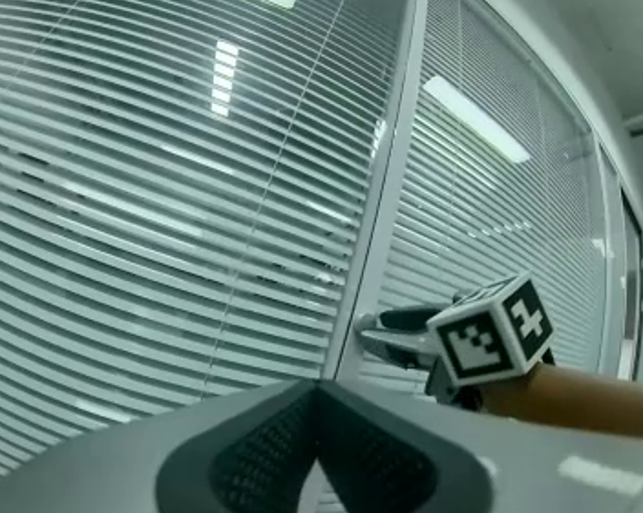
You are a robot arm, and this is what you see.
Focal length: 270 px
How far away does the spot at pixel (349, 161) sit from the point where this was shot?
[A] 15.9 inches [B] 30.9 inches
[A]

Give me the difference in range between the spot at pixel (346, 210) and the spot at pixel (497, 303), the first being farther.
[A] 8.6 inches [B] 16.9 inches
[A]

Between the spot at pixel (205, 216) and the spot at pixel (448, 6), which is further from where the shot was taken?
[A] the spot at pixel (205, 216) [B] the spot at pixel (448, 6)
[B]

